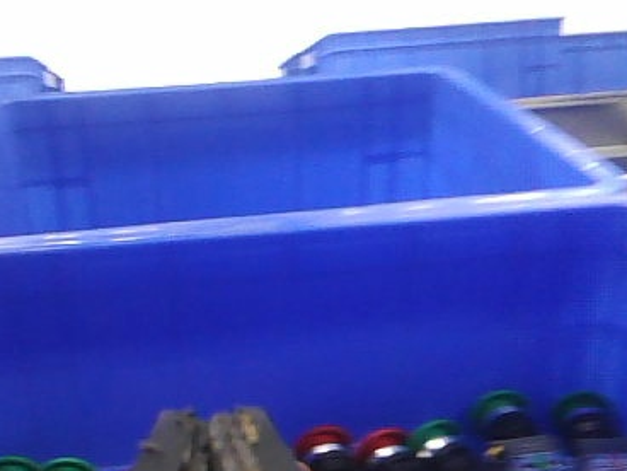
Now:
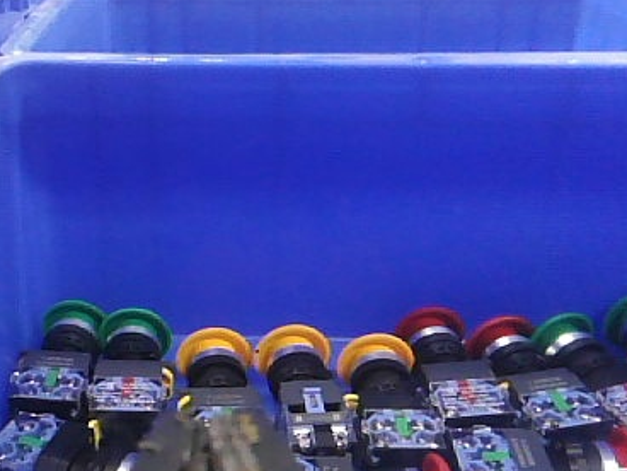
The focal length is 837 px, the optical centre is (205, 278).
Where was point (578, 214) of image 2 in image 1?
[436, 333]
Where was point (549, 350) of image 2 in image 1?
[425, 454]
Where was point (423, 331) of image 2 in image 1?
[316, 449]
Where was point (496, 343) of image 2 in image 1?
[380, 454]
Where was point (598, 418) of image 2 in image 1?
out of view
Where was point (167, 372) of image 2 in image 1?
out of view
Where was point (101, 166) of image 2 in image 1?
[21, 336]
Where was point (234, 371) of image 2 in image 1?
out of view
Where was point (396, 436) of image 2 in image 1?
out of view
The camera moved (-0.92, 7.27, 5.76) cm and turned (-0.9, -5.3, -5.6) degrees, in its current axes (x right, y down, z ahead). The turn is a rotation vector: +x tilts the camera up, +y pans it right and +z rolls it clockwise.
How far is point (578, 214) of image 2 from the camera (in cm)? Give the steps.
Same point in image 1: (436, 333)
Lens distortion: small
Corrected for the turn = (436, 333) rotated by (0.9, 5.3, 5.6) degrees = (515, 348)
Parallax in y = 348 - 214 = 134 px
Pixels from centre = 348 - 278 = 70 px
Depth = (focal length × move down - pixels from centre × move ahead) / parallax = (837 × 7.27 - 70 × 5.76) / 134 = (6084.99 - 403.2) / 134 = 5681.79 / 134 = 42.4 cm
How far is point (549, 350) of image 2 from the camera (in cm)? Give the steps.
Same point in image 1: (425, 454)
Lens distortion: small
Corrected for the turn = (425, 454) rotated by (0.9, 5.3, 5.6) degrees = (491, 470)
Parallax in y = 470 - 350 = 120 px
Pixels from centre = 470 - 278 = 192 px
Depth = (focal length × move down - pixels from centre × move ahead) / parallax = (837 × 7.27 - 192 × 5.76) / 120 = (6084.99 - 1105.92) / 120 = 4979.07 / 120 = 41.5 cm
